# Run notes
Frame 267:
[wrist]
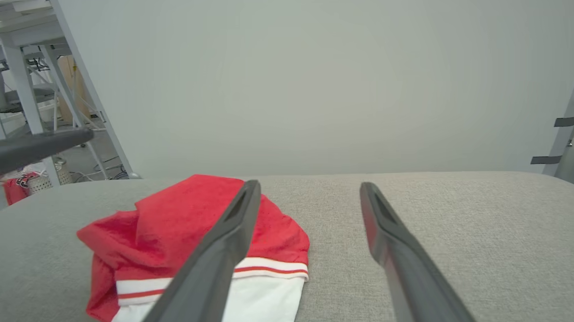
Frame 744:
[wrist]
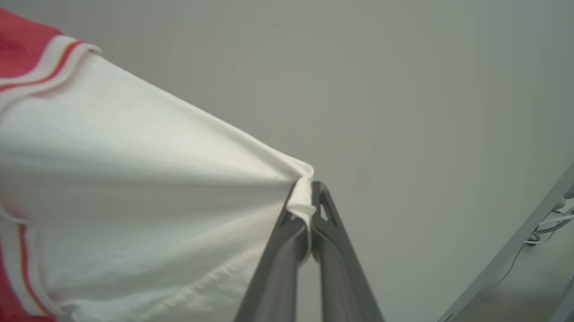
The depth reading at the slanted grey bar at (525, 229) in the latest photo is 307 mm.
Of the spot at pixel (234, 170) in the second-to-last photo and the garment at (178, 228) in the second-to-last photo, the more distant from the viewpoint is the spot at pixel (234, 170) in the second-to-last photo.
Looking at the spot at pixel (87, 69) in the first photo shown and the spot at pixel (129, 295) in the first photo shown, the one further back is the spot at pixel (87, 69) in the first photo shown.
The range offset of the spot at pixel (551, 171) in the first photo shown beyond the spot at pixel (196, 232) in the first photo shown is 320 mm.
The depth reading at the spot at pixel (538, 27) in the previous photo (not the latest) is 435 mm.
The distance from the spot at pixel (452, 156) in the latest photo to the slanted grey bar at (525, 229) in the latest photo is 143 mm.
